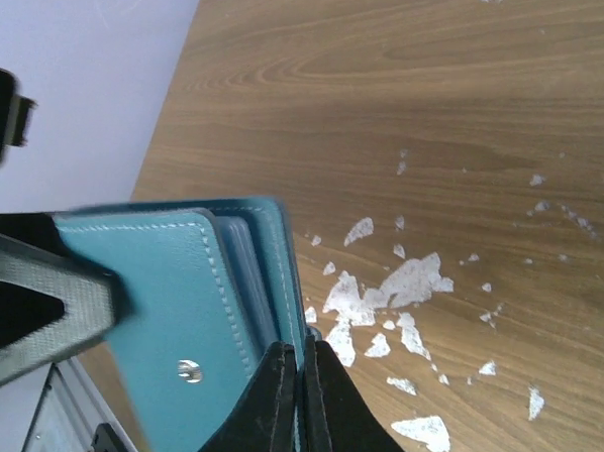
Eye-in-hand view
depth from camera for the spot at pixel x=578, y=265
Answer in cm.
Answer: About 18.8 cm.
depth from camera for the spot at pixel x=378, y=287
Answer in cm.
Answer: About 25.9 cm.
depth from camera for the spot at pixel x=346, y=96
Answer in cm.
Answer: About 32.5 cm.
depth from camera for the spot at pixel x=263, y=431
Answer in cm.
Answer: About 5.7 cm.
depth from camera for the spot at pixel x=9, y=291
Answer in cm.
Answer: About 12.5 cm.
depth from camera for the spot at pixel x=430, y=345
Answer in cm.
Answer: About 22.6 cm.
